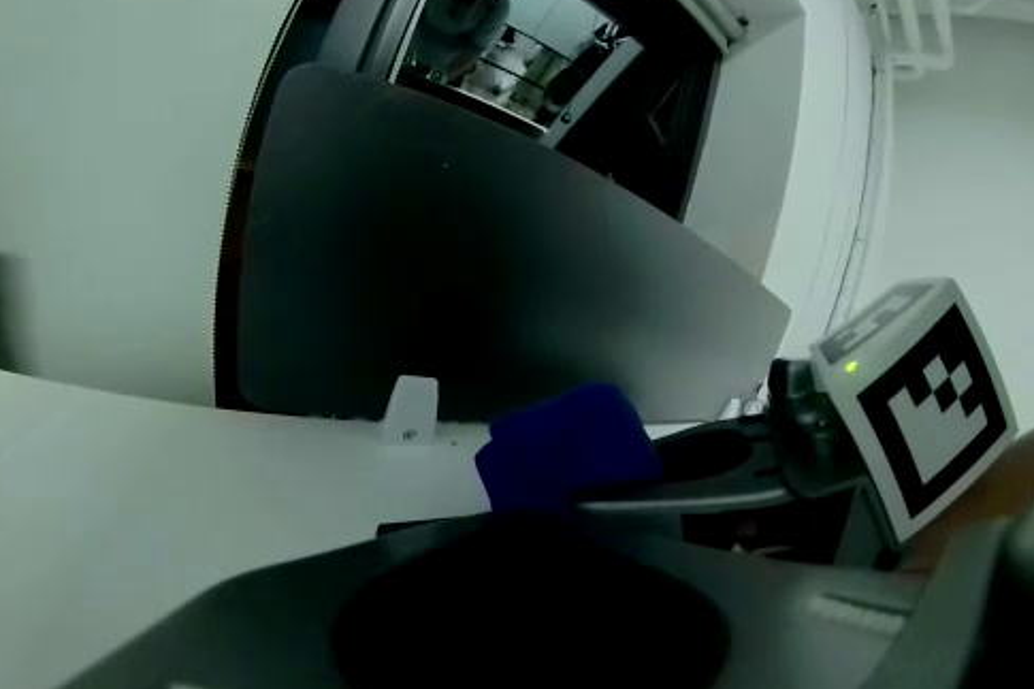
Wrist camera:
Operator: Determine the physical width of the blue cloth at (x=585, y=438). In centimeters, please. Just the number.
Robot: 4.6
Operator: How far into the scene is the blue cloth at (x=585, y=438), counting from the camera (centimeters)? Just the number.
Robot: 15.1
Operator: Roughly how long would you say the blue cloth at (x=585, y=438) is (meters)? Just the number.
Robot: 0.087
